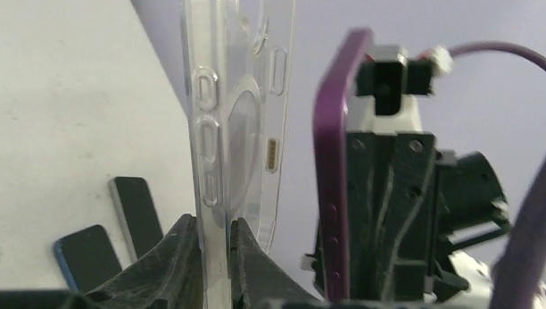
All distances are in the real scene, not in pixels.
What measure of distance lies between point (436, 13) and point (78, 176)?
0.647 m

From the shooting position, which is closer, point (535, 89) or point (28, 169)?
point (28, 169)

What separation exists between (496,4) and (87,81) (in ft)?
2.217

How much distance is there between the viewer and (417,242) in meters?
0.234

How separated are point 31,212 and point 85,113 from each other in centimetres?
17.7

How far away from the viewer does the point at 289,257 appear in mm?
821

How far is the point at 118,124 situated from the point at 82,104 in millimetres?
65

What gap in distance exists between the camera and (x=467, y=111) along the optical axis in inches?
29.28

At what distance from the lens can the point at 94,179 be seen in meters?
0.447

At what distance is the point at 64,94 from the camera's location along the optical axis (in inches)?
18.32

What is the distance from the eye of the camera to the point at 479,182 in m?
0.307

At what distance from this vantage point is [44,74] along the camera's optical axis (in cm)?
44.4

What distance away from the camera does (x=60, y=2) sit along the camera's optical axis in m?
0.541

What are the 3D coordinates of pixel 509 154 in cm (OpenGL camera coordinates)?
(42.3, -0.1, -74.3)

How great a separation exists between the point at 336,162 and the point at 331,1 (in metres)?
0.707

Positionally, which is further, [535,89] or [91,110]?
[535,89]

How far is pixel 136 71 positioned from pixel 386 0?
0.462m

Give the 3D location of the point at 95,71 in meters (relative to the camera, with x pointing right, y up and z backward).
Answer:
(-0.261, 0.122, -0.550)

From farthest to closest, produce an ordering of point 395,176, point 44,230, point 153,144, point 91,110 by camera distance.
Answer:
point 153,144 > point 91,110 > point 44,230 > point 395,176

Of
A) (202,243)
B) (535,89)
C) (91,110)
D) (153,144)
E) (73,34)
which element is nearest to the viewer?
(202,243)

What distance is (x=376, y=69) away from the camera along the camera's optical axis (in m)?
0.258

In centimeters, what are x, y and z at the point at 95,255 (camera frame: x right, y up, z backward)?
(-18.9, -10.8, -38.7)

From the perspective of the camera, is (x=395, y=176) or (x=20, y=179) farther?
(x=20, y=179)
